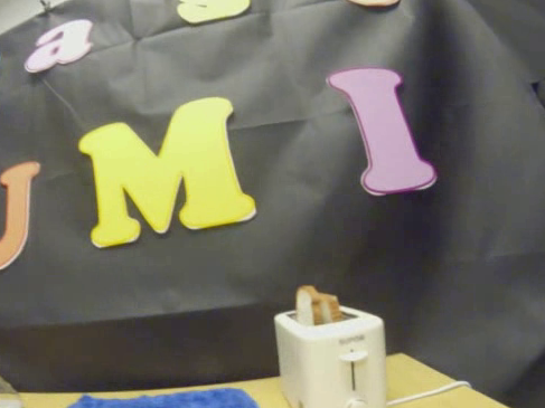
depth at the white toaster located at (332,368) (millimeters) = 393
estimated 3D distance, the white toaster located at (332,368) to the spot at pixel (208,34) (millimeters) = 827
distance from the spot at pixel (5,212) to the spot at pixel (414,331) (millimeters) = 950
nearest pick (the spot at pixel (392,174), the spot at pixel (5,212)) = spot at pixel (392,174)
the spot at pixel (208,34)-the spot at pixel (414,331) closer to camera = spot at pixel (414,331)
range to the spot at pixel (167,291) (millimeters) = 646
